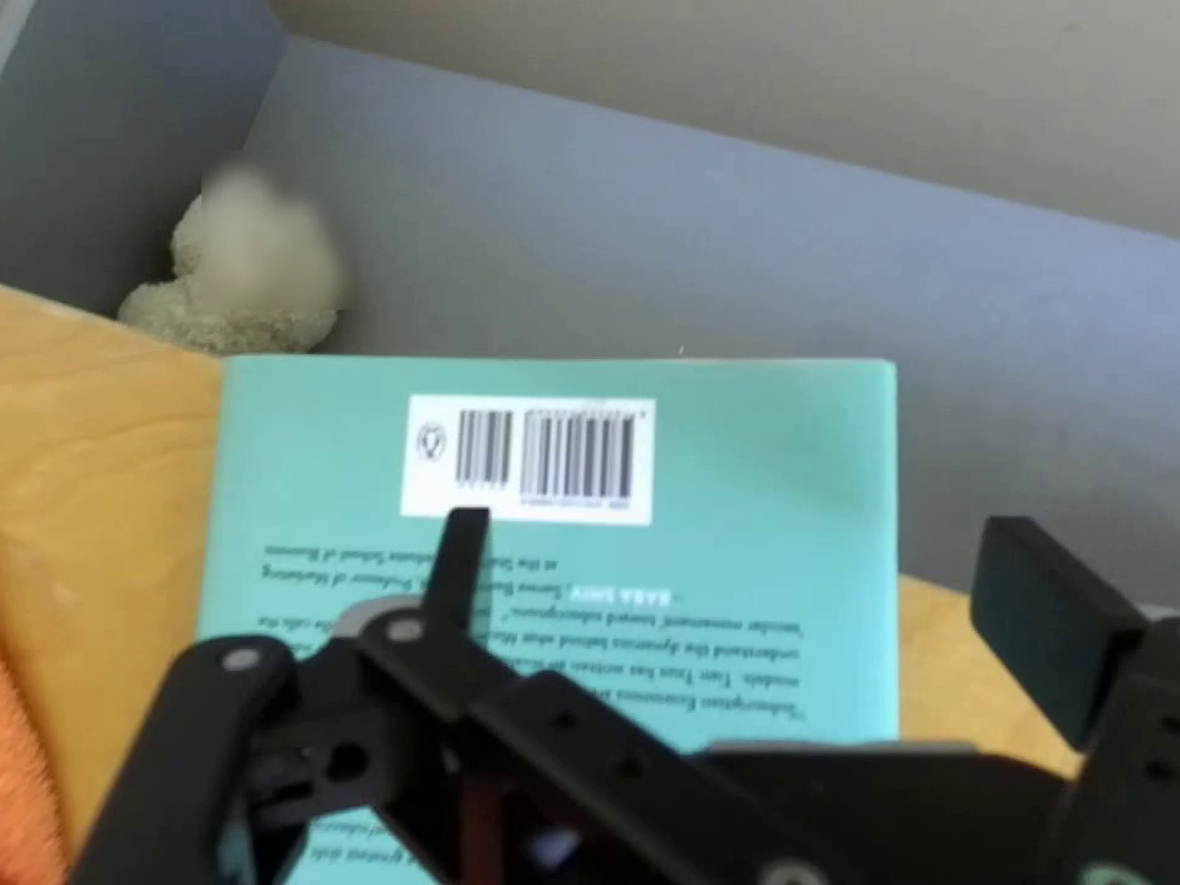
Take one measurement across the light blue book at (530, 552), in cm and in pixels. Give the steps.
Real span: about 15.4 cm
Opposite edges: (207, 550), (895, 555)
Apparent span = sqrt((895 - 207)^2 + (555 - 550)^2) = 688 px
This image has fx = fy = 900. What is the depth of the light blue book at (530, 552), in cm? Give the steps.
Distance from the camera = focal length * real span / apparent span = 900 * 15.4 / 688 = 20.1 cm
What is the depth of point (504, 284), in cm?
49.0
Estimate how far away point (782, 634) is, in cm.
18.6
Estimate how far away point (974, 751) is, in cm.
9.7
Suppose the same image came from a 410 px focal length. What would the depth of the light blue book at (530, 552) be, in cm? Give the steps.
Distance from the camera = focal length * real span / apparent span = 410 * 15.4 / 688 = 9.2 cm
